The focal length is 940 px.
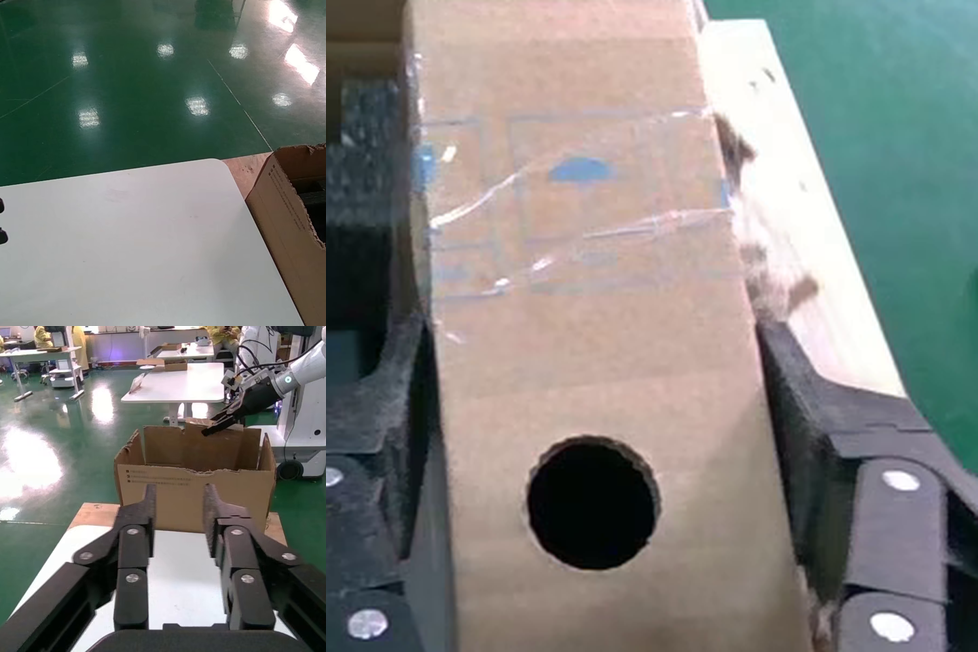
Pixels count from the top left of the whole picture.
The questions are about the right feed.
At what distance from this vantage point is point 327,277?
0.38m

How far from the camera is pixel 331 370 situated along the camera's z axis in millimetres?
413

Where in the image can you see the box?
(588, 398)

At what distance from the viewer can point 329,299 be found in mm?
396

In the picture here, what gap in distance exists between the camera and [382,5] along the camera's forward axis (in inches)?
14.92
